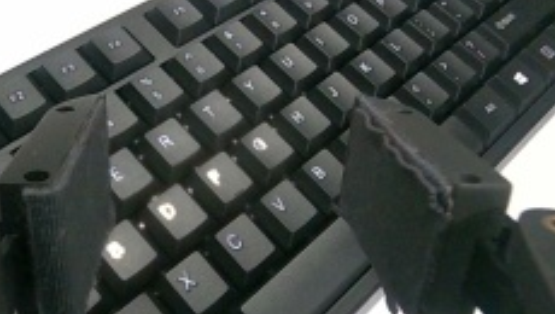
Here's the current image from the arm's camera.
### Camera-to-point (346, 245) range (mm)?
160 mm.

### Camera-to-point (201, 175) range (mm)?
158 mm.

### Camera-to-point (440, 252) range (mm)?
86 mm.

### Camera-to-point (273, 80) range (mm)?
192 mm.

### Camera-to-point (37, 303) range (mm)?
78 mm.

### Camera-to-point (348, 262) range (mm)?
157 mm.

